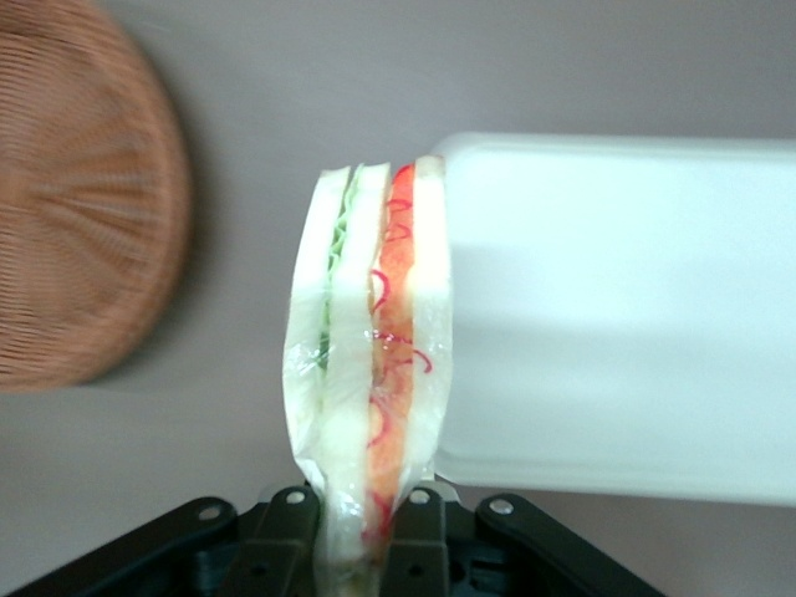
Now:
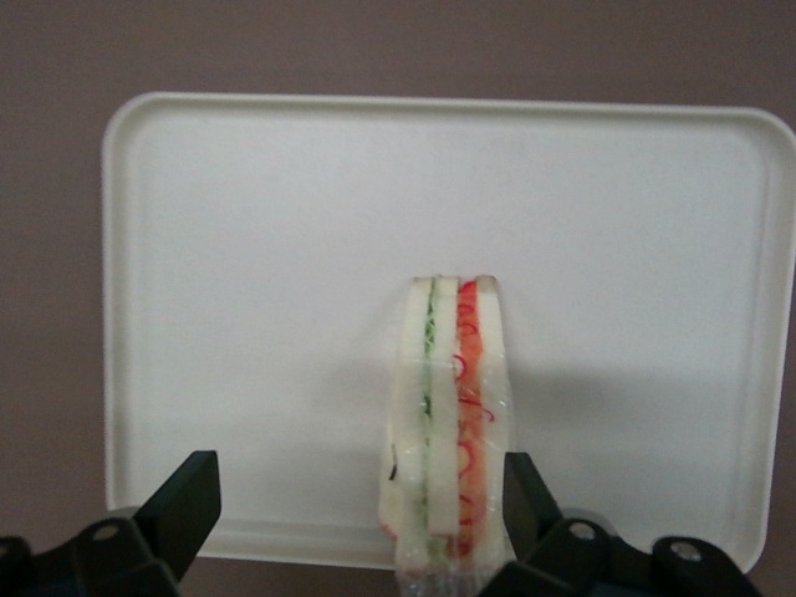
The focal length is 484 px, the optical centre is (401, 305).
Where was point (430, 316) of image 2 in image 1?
moved
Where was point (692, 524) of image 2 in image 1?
out of view
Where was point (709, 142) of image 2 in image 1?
out of view
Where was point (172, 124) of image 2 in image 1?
[483, 161]
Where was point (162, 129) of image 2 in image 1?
[475, 164]
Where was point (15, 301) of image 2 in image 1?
hidden
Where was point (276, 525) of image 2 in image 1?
[545, 463]
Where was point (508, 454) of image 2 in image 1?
on the gripper
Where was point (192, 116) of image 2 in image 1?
[499, 154]
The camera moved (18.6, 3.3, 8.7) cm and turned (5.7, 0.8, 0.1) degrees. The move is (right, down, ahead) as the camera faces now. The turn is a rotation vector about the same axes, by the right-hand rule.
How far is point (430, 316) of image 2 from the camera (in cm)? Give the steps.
Match in image 1: it moved, so can't triangulate
Estimated depth ≈ 24.9 cm
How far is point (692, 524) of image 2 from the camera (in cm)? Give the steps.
Match in image 1: out of view, so can't triangulate
Estimated depth ≈ 27.7 cm
